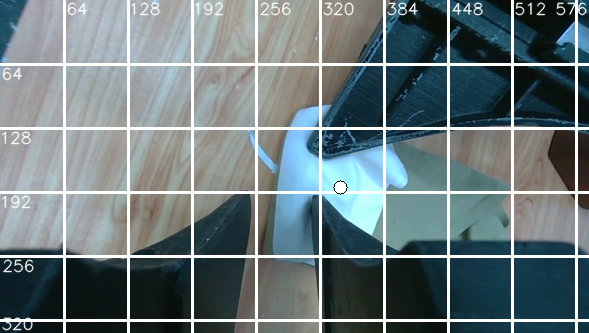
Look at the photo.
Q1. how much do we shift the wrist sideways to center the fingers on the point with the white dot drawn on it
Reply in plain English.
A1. 3.2 cm right, more or less.

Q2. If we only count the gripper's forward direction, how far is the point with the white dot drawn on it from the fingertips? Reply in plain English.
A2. 1.0 cm more.

